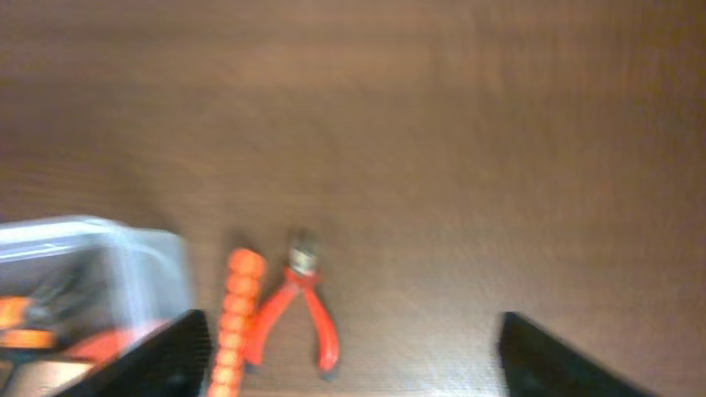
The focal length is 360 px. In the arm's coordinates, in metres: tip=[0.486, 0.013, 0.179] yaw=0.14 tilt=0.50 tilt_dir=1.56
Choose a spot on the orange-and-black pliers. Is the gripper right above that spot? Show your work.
Orange-and-black pliers: pixel (302, 275)
Where the gripper would land: (330, 257)
Offset right in the picture ≈ -0.021 m
Offset up in the picture ≈ -0.013 m
Picture right, in the arm's axes = (cos(yaw), sin(yaw)) = (cos(0.14), sin(0.14)) = (0.990, 0.140)
Picture up, in the arm's axes = (-sin(yaw), cos(yaw)) = (-0.140, 0.990)
Move = offset right · picture right + offset up · picture up = -0.021 · (0.990, 0.140) + (-0.013) · (-0.140, 0.990) = (-0.019, -0.016) m
Goal = tip + move = (0.486, 0.013) + (-0.019, -0.016) = (0.467, -0.003) m
Length of the move = √((-0.019)² + (-0.016)²) = 0.025 m
Lined up (within 0.02 m)? 0.025 ≥ 0.02, so no
